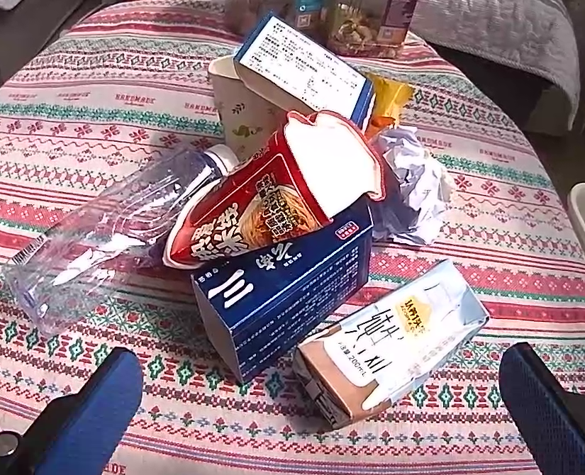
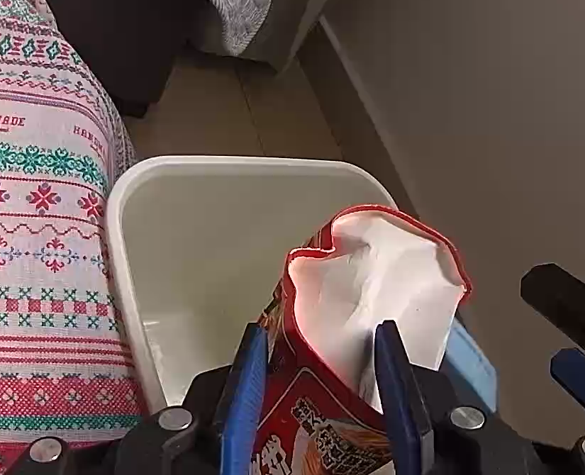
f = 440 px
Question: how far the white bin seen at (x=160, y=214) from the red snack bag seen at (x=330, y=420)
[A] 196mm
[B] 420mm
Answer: A

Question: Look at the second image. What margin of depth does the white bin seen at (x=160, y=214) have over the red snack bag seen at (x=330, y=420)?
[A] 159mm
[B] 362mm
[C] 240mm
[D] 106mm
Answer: A

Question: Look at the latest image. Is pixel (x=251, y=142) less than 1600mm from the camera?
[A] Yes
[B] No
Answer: A

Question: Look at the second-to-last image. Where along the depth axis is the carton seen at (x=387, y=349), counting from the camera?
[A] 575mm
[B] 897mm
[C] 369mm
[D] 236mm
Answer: D

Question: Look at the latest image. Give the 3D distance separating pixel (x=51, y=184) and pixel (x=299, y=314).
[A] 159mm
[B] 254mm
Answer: A

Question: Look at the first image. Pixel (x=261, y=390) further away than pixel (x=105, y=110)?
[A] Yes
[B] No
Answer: B

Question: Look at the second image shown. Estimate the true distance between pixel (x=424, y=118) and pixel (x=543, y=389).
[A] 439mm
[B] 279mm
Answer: A

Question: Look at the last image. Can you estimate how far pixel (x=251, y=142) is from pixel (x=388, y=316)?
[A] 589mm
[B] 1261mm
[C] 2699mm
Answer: A

